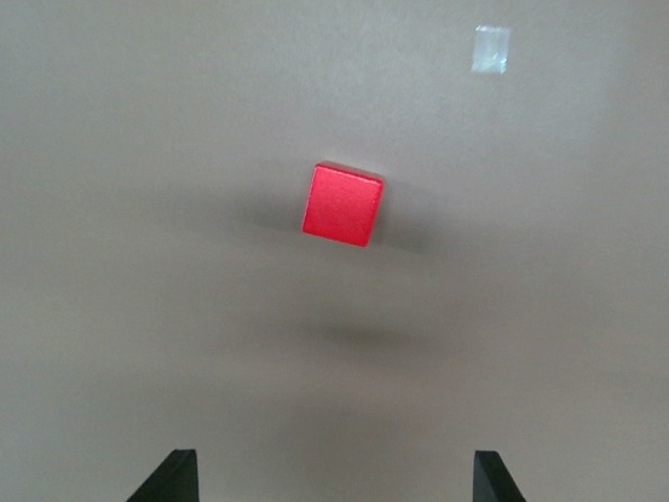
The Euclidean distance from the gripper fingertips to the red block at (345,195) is 20 centimeters.
